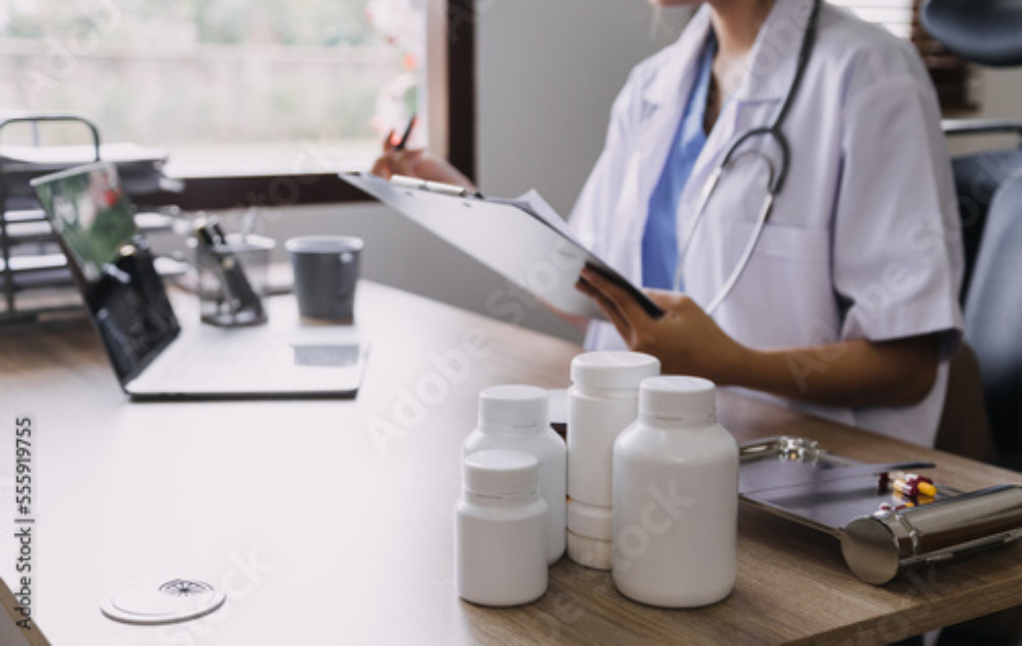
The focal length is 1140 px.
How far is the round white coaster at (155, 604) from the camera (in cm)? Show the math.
Endpoints: (100, 610), (226, 594)
True size ≈ 8.5 cm
Size in the image = √((226 - 100)² + (610 - 594)²) = 127 px
Depth = focal length × true size / size in the image = 1140 × 8.5 / 127 = 76.3 cm
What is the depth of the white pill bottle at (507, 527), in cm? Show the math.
Endpoints: (501, 449), (501, 606)
True size ≈ 10.4 cm
Size in the image = 606 - 449 = 157 px
Depth = focal length × true size / size in the image = 1140 × 10.4 / 157 = 75.5 cm
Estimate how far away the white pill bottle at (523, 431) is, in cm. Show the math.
Endpoints: (548, 394), (548, 564)
True size ≈ 11.9 cm
Size in the image = 564 - 394 = 170 px
Depth = focal length × true size / size in the image = 1140 × 11.9 / 170 = 79.8 cm
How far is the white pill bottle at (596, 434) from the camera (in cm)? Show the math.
Endpoints: (625, 352), (572, 560)
True size ≈ 15.3 cm
Size in the image = √((625 - 572)² + (560 - 352)²) = 215 px
Depth = focal length × true size / size in the image = 1140 × 15.3 / 215 = 81.1 cm
